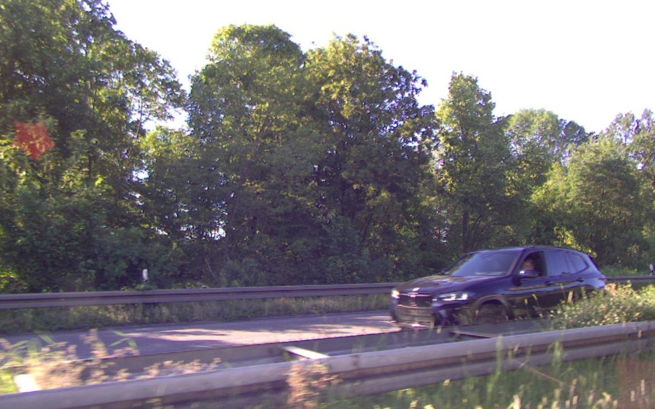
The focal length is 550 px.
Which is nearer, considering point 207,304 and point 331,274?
point 207,304

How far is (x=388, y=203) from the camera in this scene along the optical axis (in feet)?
71.1

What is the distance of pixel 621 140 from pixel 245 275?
2289 inches

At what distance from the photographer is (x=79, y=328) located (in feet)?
36.8

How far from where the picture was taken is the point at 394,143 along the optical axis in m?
22.0

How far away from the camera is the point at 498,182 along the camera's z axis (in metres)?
23.6

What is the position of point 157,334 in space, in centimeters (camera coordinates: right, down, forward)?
(-328, 242, 1021)

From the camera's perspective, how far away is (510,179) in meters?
24.9

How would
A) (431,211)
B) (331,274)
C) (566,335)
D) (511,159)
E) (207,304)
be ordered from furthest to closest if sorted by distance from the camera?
(431,211) → (511,159) → (331,274) → (207,304) → (566,335)

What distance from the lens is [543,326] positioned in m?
6.08

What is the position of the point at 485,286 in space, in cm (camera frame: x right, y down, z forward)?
(271, 138, 983)

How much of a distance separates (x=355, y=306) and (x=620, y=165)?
4820 cm

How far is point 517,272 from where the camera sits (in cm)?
1038

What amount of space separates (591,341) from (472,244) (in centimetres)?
2022

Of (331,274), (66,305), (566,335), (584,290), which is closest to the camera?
(566,335)

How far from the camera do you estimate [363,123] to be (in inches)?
1035

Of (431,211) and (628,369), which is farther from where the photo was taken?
(431,211)

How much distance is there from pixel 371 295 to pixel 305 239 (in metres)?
5.29

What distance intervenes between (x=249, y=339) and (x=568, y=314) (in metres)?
5.23

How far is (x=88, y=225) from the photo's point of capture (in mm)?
15331

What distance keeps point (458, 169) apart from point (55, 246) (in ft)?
54.0

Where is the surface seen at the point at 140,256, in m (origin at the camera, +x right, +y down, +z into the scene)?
(-5.67, 1.52, 16.02)

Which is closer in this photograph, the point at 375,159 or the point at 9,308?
the point at 9,308
